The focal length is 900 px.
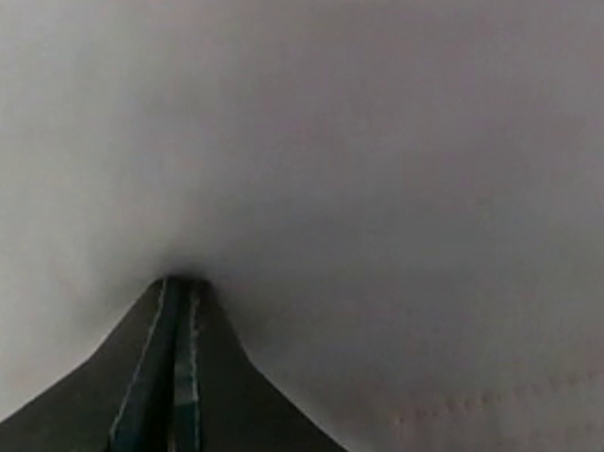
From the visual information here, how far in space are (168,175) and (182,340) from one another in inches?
1.16

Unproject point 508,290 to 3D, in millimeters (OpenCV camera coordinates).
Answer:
(28, 9, 128)

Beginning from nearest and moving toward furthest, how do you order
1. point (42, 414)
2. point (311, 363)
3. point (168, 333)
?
1. point (42, 414)
2. point (168, 333)
3. point (311, 363)

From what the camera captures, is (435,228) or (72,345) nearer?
(435,228)

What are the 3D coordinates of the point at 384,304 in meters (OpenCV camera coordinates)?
(0.012, 0.011, 0.133)

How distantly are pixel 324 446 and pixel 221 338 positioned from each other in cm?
3.4

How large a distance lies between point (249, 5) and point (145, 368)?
5.2 centimetres

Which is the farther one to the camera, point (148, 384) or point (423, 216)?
point (423, 216)

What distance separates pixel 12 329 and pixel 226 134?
0.059 metres

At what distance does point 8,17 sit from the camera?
134mm

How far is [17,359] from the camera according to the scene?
0.160 m

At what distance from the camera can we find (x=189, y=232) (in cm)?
13.7

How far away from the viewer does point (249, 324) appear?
14.0 centimetres

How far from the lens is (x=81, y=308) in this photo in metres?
0.151

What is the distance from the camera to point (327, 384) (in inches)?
5.50

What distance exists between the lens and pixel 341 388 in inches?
5.48

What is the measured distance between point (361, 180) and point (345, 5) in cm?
2.4

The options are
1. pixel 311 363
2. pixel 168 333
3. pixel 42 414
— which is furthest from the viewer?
pixel 311 363

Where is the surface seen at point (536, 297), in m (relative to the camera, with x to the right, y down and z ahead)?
(0.032, 0.010, 0.127)

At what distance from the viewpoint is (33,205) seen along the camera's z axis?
14.6 centimetres

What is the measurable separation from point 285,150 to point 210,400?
4.4 centimetres

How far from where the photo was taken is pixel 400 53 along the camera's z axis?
119 millimetres

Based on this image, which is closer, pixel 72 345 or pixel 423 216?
pixel 423 216
